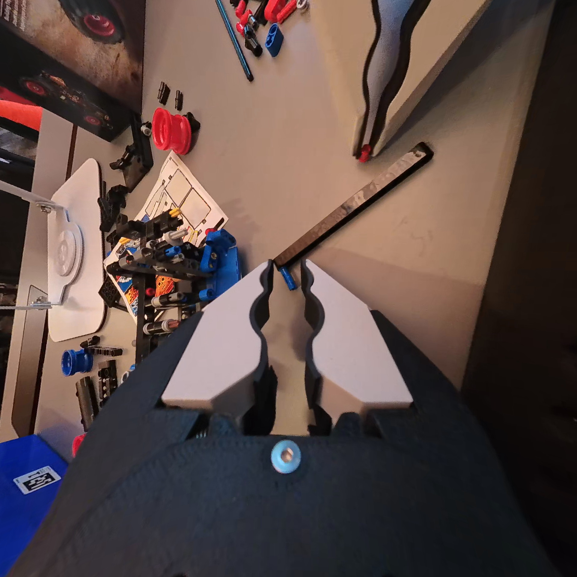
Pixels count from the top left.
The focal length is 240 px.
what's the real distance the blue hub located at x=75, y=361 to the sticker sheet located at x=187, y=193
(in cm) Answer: Somewhere around 23.7 centimeters.
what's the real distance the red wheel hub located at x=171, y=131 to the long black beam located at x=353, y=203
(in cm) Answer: Somewhere around 16.6 centimeters.
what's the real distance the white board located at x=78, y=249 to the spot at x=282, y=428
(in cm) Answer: Somewhere around 33.3 centimeters.
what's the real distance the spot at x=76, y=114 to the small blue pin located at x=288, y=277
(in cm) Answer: Somewhere around 30.1 centimeters.
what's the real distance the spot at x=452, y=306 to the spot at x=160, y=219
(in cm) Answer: Somewhere around 17.9 centimeters.
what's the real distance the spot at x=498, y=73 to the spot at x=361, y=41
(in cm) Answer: Somewhere around 6.9 centimeters.
